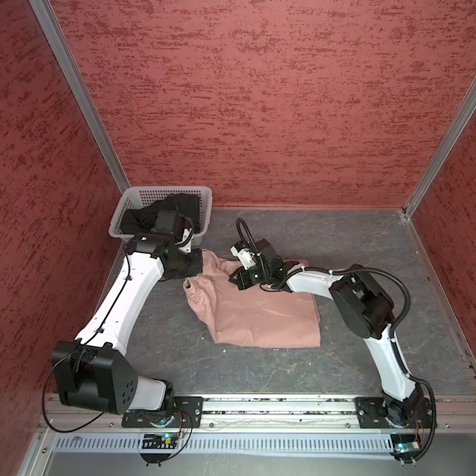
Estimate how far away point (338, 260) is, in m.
1.08
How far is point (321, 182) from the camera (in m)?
1.16
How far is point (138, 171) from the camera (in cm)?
112.2
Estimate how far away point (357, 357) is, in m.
0.85
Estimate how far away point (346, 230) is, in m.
1.18
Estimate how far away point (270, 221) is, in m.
1.20
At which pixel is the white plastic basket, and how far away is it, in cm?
(134, 198), 116.5 cm
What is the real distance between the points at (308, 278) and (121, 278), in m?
0.40
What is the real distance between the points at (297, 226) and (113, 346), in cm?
87.0
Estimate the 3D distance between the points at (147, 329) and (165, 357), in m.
0.11
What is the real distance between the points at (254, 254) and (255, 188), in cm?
44.7
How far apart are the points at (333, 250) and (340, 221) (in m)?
0.16
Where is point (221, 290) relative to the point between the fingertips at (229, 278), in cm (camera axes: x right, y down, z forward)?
-2.5, 3.7, -2.2
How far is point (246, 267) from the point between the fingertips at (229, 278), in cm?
10.9
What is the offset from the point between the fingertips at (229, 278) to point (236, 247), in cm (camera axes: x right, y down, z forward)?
2.8, -10.6, -5.2
